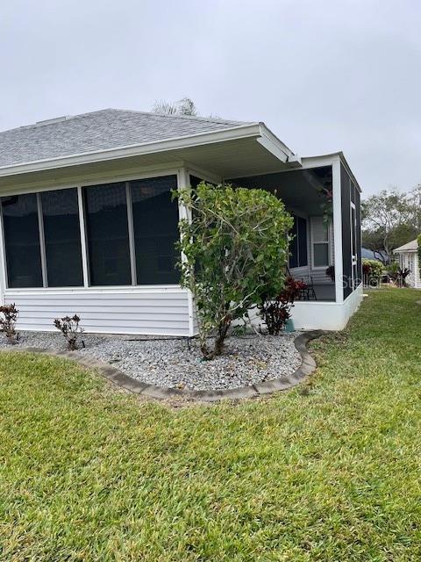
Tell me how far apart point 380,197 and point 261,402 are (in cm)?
3629

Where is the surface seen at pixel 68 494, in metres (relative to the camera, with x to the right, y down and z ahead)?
(-0.83, 1.26, 2.33)

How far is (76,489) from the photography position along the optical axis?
7.82 feet

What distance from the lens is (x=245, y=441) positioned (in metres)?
2.94

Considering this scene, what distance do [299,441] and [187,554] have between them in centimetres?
128

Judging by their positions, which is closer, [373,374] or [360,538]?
[360,538]

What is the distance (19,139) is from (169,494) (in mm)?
8550

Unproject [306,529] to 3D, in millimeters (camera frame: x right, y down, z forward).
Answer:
(505, 1303, 2082)

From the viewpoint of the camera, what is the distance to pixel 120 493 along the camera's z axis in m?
2.34

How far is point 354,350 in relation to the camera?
5.39m

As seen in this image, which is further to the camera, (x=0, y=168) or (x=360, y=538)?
(x=0, y=168)

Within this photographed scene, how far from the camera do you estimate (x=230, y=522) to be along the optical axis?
2.12 m

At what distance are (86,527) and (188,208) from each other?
12.8 feet

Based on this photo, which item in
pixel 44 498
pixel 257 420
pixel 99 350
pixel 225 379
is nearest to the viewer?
pixel 44 498

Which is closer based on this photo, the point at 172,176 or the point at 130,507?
the point at 130,507

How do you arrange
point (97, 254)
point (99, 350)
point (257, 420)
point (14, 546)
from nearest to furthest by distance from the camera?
point (14, 546), point (257, 420), point (99, 350), point (97, 254)

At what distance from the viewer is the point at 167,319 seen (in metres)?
6.23

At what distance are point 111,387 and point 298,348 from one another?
255 cm

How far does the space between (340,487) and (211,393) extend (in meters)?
1.69

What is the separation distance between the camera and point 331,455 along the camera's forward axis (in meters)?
2.74

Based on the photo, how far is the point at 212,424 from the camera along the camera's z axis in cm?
321

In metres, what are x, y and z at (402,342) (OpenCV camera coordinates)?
(2.87, 0.91, 5.93)

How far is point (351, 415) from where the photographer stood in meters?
3.36
